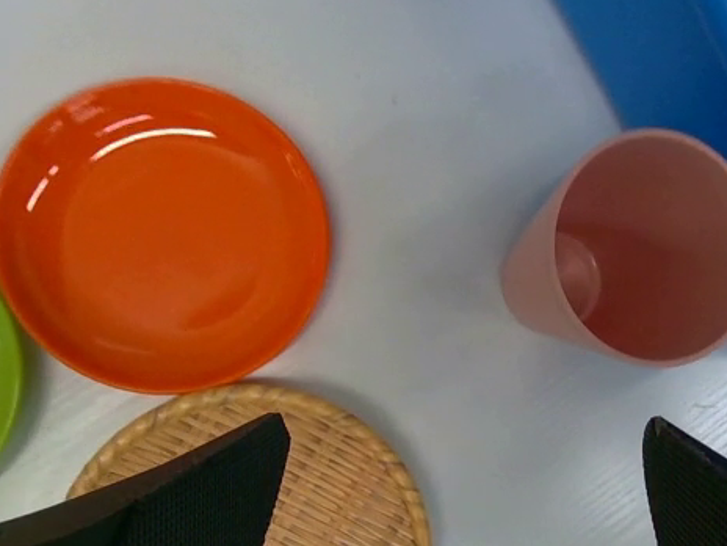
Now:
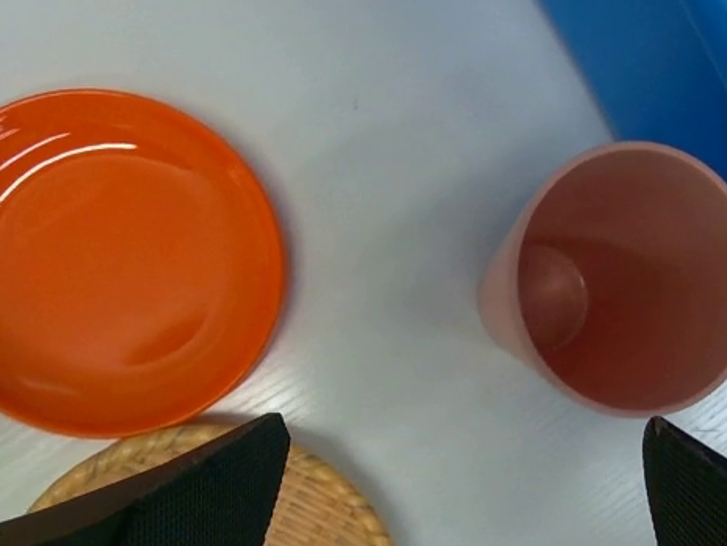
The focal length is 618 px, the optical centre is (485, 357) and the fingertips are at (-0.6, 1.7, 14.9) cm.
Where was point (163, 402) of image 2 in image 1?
[216, 363]
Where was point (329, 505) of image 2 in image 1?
[364, 462]
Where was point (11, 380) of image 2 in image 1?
[80, 337]
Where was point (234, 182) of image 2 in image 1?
[289, 168]
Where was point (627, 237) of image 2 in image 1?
[641, 219]
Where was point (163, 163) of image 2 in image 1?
[227, 149]
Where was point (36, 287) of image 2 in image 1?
[108, 253]
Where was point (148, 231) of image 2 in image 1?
[210, 208]
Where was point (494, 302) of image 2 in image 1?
[521, 280]
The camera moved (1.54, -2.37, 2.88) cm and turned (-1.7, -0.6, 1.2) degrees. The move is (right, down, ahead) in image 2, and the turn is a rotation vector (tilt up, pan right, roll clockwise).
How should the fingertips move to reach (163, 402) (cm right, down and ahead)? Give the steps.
In image 1: (216, 363)
Lens distortion: small
With the camera's turn undone = (216, 363) rotated by (1.7, 0.6, -1.2) degrees = (224, 350)
Disparity in x = 224 - 163 = 61 px
Pixels from centre = 224 - 485 = -261 px
Depth = (focal length × move right - pixels from centre × move ahead) / disparity = (618 × 1.54 - (-261) × 2.88) / 61 = (951.72 - (-751.68)) / 61 = 1703.4 / 61 = 27.9 cm
Right of the camera ≈ -14.7 cm
Down from the camera ≈ 2.1 cm
From the fingertips = (right, down, depth) - fingertips = (-14.7, 2.1, 27.9) - (-0.6, 1.7, 14.9) = (-14.1, 0.4, 13.0) cm
If I closed now, would that point be between the fingertips? no
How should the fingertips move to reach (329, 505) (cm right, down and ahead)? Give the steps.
In image 1: (364, 462)
Lens distortion: small
With the camera's turn undone = (364, 462) rotated by (1.7, 0.6, -1.2) degrees = (373, 445)
Disparity in y = 445 - 505 = -60 px
Pixels from centre = 445 - 357 = 88 px
Depth = (focal length × move down - pixels from centre × move ahead) / disparity = (618 × (-2.37) - 88 × 2.88) / (-60) = (-1464.66 - 253.44) / (-60) = -1718.1 / (-60) = 28.6 cm
Right of the camera = (x - centre x) × depth / focal length = (329 - 485) × 28.6 / 618 = -7.2 cm
Down from the camera = (y - centre y) × depth / focal length = (505 - 357) × 28.6 / 618 = 6.8 cm
From the fingertips = (right, down, depth) - fingertips = (-7.2, 6.8, 28.6) - (-0.6, 1.7, 14.9) = (-6.6, 5.1, 13.7) cm
If I closed now, would that point be between the fingertips? no
